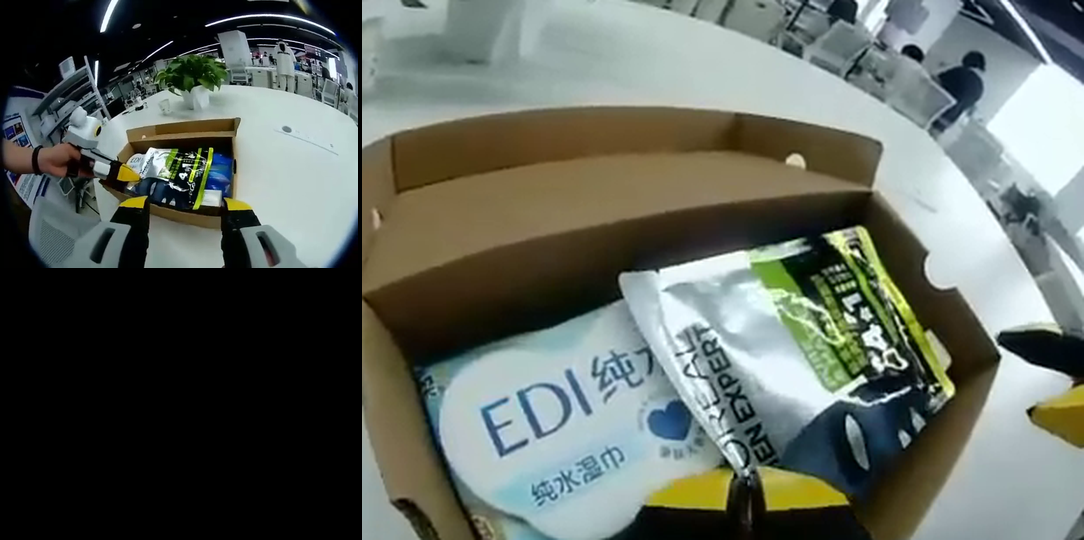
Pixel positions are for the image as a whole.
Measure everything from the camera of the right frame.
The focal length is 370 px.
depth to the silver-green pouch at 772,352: 14.0cm
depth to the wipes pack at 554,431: 10.0cm
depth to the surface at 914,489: 11.7cm
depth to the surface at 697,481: 9.6cm
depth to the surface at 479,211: 13.3cm
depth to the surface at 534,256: 11.7cm
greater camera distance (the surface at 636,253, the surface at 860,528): the surface at 636,253
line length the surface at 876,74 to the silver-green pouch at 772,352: 357.3cm
